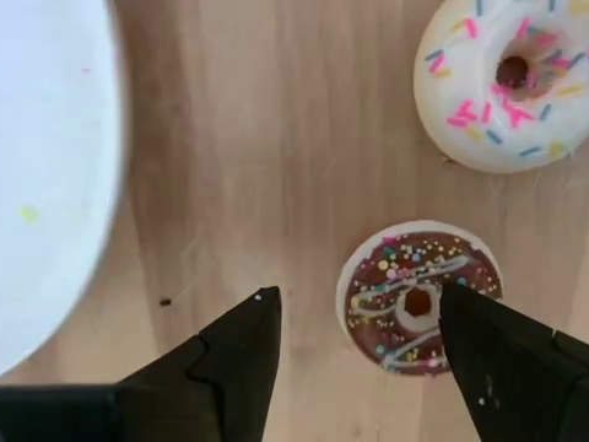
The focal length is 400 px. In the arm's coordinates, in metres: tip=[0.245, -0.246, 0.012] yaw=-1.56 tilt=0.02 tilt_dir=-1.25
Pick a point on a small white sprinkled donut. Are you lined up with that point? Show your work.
Small white sprinkled donut: pixel (527, 74)
Where the gripper would land: (356, 293)
Offset right in the image ≈ 0.045 m
Offset up in the image ≈ 0.057 m
Image right, in the arm's axes = (cos(yaw), sin(yaw)) = (cos(-1.56), sin(-1.56)) = (0.011, -1.000)
Image up, in the arm's axes = (-sin(yaw), cos(yaw)) = (1.000, 0.011)
Move = offset right · image right + offset up · image up = 0.045 · (0.011, -1.000) + 0.057 · (1.000, 0.011) = (0.057, -0.044) m
New position = tip + move = (0.245, -0.246) + (0.057, -0.044) = (0.302, -0.290) m
Distance to move = √(0.057² + (-0.044)²) = 0.072 m
Lined up (within 0.02 m)? 0.072 ≥ 0.02, so no
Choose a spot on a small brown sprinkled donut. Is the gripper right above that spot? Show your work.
Small brown sprinkled donut: pixel (416, 301)
Where the gripper would land: (356, 293)
Offset right in the image ≈ 0.017 m
Offset up in the image ≈ -0.003 m
Image right, in the arm's axes = (cos(yaw), sin(yaw)) = (cos(-1.56), sin(-1.56)) = (0.011, -1.000)
Image up, in the arm's axes = (-sin(yaw), cos(yaw)) = (1.000, 0.011)
Move = offset right · image right + offset up · image up = 0.017 · (0.011, -1.000) + (-0.003) · (1.000, 0.011) = (-0.003, -0.017) m
New position = tip + move = (0.245, -0.246) + (-0.003, -0.017) = (0.242, -0.263) m
Distance to move = √((-0.003)² + (-0.017)²) = 0.017 m
Lined up (within 0.02 m)? 0.017 < 0.02, so yes
